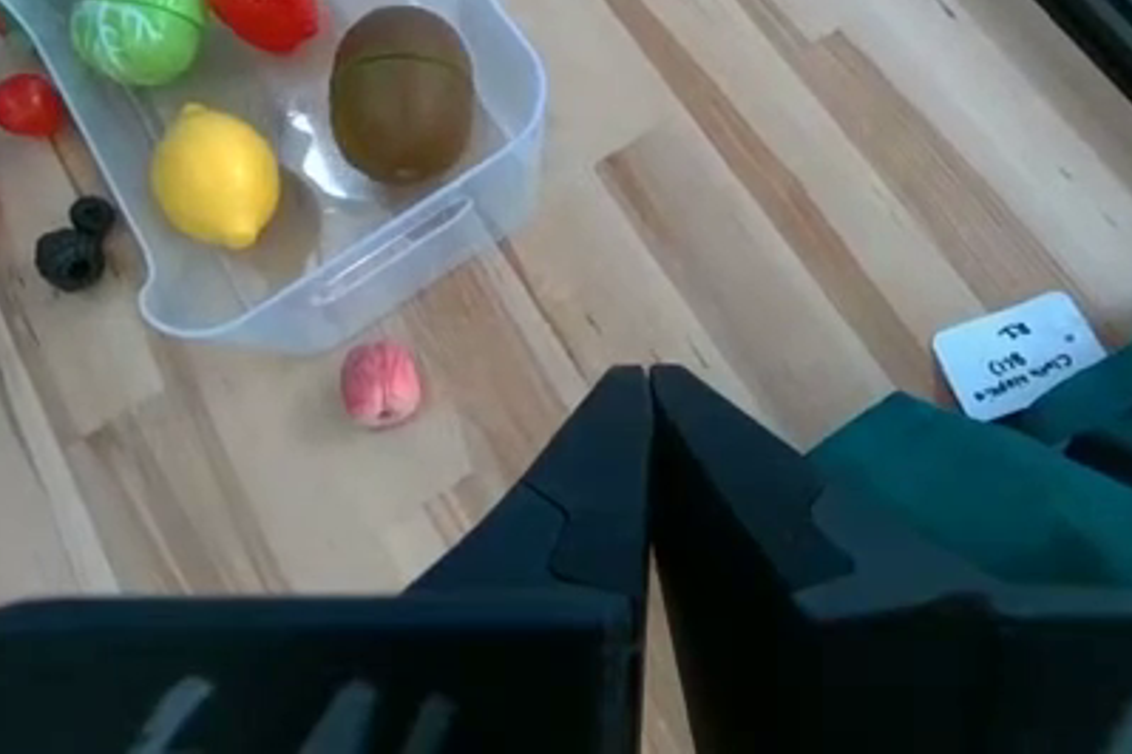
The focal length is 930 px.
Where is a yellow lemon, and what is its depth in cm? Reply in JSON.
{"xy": [217, 179], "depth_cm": 33.4}
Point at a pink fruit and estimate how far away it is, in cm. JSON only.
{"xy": [381, 386], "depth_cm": 32.7}
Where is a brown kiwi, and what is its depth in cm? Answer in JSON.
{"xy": [401, 89], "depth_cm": 33.2}
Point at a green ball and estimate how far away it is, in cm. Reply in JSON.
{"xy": [140, 21], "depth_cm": 35.6}
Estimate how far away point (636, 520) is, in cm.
6.9
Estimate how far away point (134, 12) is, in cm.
35.5
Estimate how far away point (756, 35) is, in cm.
38.0
